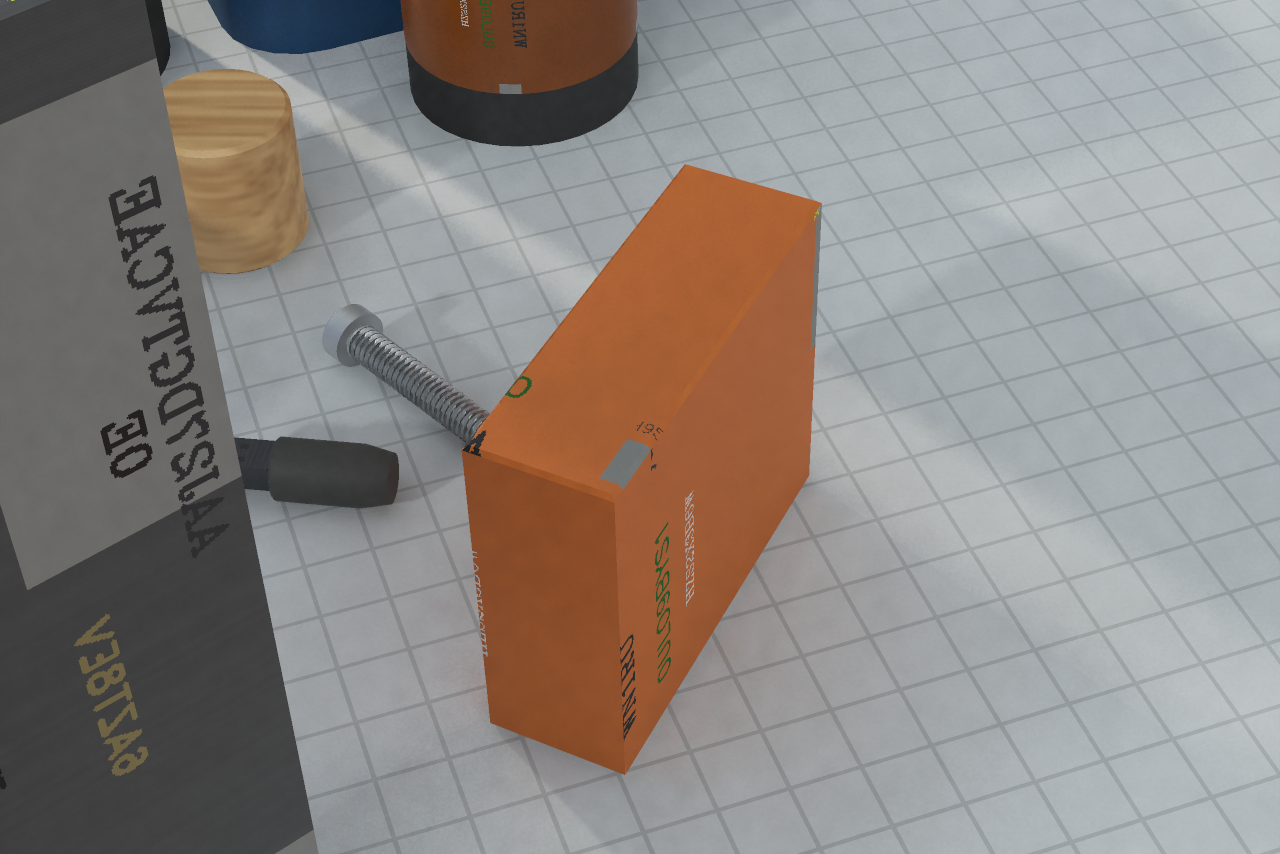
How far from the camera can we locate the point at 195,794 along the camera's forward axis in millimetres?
258

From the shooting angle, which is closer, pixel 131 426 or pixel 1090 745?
pixel 131 426

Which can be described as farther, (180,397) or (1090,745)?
(1090,745)

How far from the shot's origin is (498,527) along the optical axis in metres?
0.358

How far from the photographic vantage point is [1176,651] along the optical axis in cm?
40.6

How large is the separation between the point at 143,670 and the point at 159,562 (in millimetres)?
15

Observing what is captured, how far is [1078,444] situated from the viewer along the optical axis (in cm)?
44.6

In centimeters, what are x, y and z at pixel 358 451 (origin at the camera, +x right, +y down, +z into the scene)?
(-5.5, 0.5, 43.0)

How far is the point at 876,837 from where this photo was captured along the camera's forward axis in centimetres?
37.8

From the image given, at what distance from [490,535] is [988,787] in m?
0.099

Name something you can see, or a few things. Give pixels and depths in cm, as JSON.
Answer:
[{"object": "box", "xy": [644, 464], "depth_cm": 34.8}, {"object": "bolt", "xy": [399, 370], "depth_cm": 45.3}]

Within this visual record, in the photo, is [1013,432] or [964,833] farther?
[1013,432]

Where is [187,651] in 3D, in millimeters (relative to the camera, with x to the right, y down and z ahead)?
(-50, 25, 244)

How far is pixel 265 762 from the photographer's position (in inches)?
10.37

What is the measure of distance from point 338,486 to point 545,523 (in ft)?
0.291

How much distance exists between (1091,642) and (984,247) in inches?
4.54

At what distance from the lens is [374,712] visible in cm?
40.0

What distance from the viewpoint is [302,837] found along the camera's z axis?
0.907 ft
